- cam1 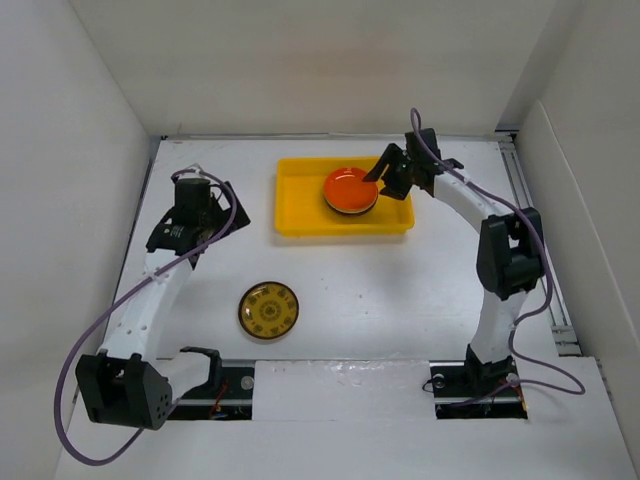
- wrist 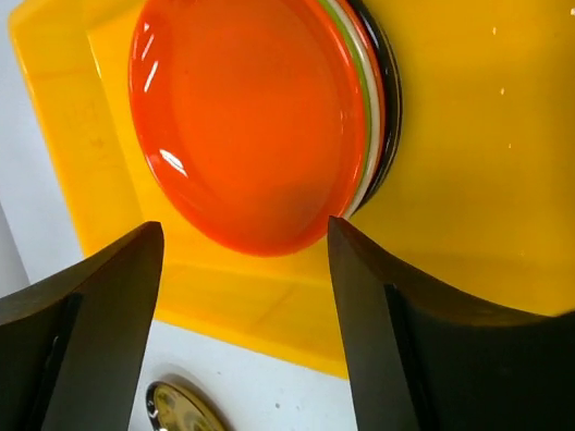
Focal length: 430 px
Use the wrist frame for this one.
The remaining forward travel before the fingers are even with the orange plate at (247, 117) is 9 cm.
